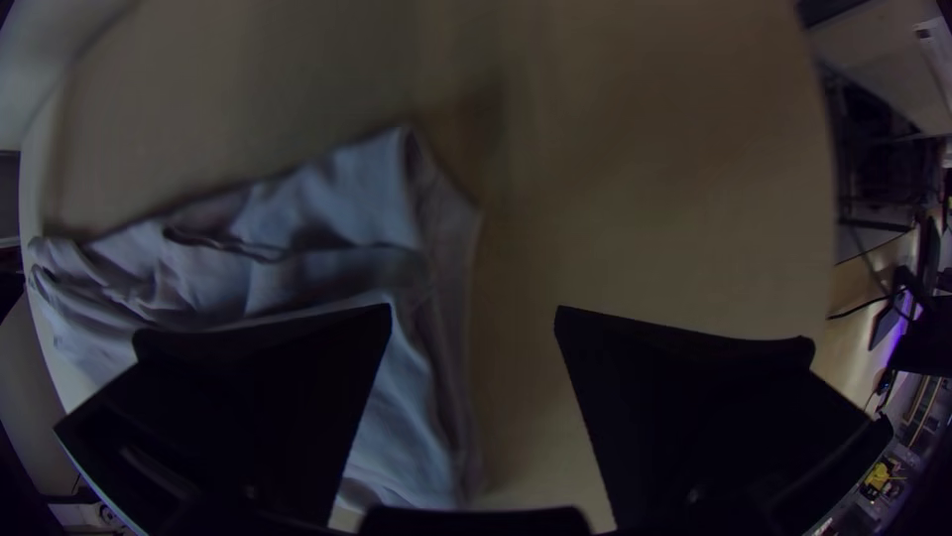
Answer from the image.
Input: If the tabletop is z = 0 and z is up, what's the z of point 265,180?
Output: 0.0 cm.
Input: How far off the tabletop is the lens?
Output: 15.8 cm.
